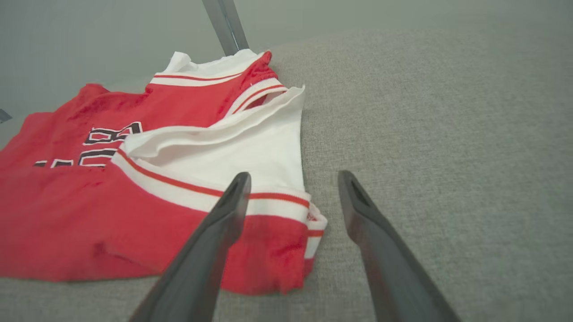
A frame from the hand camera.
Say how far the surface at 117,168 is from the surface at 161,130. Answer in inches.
Roughly 2.0in
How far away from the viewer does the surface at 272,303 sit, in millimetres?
Roughly 108mm
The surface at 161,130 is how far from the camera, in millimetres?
Roughly 157mm
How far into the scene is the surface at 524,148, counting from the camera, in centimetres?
Roughly 13.1cm
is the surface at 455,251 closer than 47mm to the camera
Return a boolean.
False
